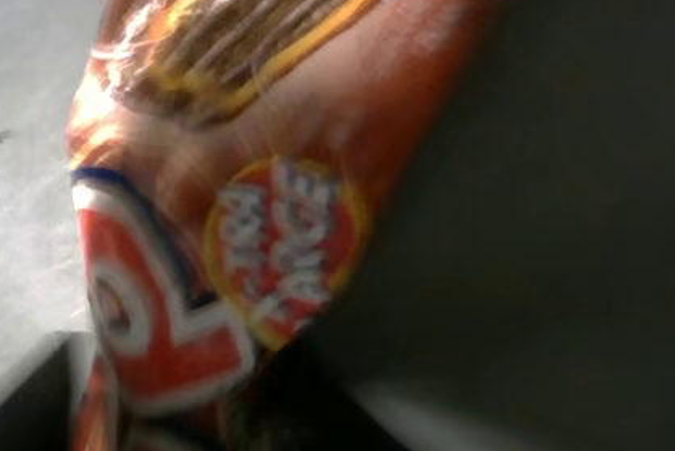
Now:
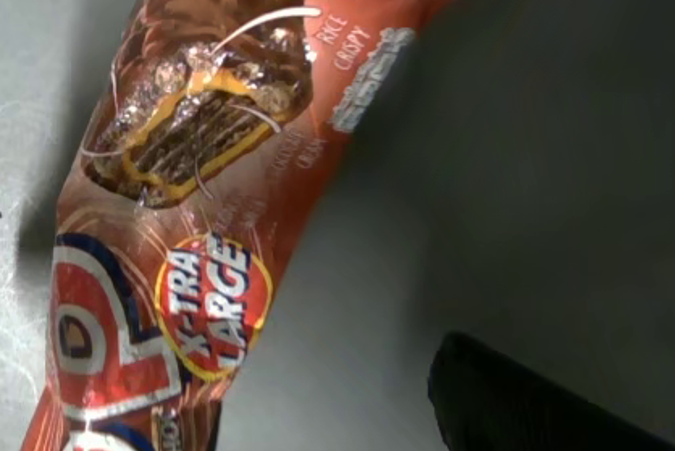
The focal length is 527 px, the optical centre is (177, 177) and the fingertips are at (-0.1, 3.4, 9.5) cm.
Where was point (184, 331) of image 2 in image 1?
[247, 295]
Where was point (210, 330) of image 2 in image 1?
[281, 289]
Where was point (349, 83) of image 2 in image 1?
out of view
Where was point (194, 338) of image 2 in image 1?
[262, 301]
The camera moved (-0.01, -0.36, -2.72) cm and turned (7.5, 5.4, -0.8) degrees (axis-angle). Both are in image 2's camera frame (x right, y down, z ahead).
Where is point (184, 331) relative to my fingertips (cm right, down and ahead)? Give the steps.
Match in image 1: (247, 295)
Lens distortion: small
Corrected for the turn = (247, 295) rotated by (-7.5, -5.4, 0.8) degrees = (196, 369)
Disparity in y = 369 − 331 = 38 px
Pixels from centre = 369 − 177 = 192 px
Depth = (focal length × move down − pixels from centre × move ahead) / disparity = (527 × (-0.36) − 192 × (-2.72)) / 38 = (-189.72 − (-522.24)) / 38 = 332.52 / 38 = 8.8 cm
Right of the camera = (x − centre x) × depth / focal length = (184 − 177) × 8.8 / 527 = 0.1 cm
Down from the camera = (y − centre y) × depth / focal length = (331 − 177) × 8.8 / 527 = 2.6 cm
Offset = (right, down, depth) − fingertips = (0.1, 2.6, 8.8) − (-0.1, 3.4, 9.5) = (0.2, -0.8, -0.7) cm
Between the fingers? maybe
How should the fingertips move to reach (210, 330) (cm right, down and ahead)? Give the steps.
Match in image 1: (281, 289)
Lens distortion: small
Corrected for the turn = (281, 289) rotated by (-7.5, -5.4, 0.8) degrees = (231, 363)
Disparity in y = 363 − 330 = 33 px
Pixels from centre = 363 − 177 = 186 px
Depth = (focal length × move down − pixels from centre × move ahead) / disparity = (527 × (-0.36) − 186 × (-2.72)) / 33 = (-189.72 − (-505.92)) / 33 = 316.2 / 33 = 9.6 cm
Right of the camera = (x − centre x) × depth / focal length = (210 − 177) × 9.6 / 527 = 0.6 cm
Down from the camera = (y − centre y) × depth / focal length = (330 − 177) × 9.6 / 527 = 2.8 cm
Offset = (right, down, depth) − fingertips = (0.6, 2.8, 9.6) − (-0.1, 3.4, 9.5) = (0.7, -0.6, 0.1) cm
Between the fingers? yes
